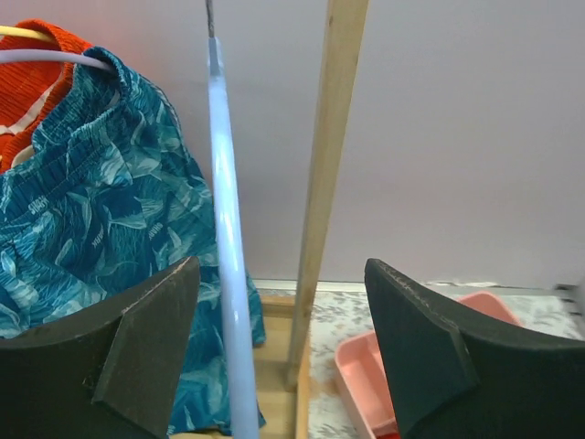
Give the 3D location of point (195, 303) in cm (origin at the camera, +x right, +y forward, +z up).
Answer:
(-3.7, 14.5, -3.3)

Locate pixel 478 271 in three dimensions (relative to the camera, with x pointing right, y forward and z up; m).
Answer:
(0.380, 0.700, -0.095)

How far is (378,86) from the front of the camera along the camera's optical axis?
1.411ft

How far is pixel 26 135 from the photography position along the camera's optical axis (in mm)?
325

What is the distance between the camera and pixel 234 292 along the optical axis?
0.157 m

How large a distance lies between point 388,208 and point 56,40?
1.571 ft

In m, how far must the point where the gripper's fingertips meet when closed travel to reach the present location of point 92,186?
0.257

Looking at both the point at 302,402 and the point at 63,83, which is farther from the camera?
the point at 302,402

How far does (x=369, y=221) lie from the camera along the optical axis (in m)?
0.604

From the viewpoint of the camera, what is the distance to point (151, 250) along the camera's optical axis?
422 mm

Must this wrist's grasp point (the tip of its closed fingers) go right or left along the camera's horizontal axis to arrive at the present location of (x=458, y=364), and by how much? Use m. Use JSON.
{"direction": "right", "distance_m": 0.036}

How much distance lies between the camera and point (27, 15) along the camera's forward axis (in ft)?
1.238

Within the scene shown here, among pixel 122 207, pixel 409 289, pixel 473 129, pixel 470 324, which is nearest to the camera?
pixel 470 324

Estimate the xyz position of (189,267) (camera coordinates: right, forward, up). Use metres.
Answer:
(-0.036, 0.137, -0.017)

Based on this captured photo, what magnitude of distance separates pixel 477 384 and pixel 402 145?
0.465 m

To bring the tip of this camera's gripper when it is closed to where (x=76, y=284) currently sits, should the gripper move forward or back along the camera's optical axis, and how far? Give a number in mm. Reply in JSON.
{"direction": "forward", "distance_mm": 155}

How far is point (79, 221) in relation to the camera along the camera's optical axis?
31.4cm

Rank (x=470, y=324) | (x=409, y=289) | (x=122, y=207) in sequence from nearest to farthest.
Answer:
(x=470, y=324), (x=409, y=289), (x=122, y=207)

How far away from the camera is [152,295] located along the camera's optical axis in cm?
10.0

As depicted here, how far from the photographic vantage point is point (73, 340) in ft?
0.214

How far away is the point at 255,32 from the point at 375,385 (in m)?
0.520

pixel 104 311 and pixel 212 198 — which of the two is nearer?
pixel 104 311

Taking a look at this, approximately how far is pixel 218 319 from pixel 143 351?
19.29 inches

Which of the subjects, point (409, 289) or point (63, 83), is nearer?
point (409, 289)

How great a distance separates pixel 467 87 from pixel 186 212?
38.7cm

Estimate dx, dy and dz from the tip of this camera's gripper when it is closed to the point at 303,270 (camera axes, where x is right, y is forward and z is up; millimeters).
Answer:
(17, 166, -24)

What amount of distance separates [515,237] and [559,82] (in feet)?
0.955
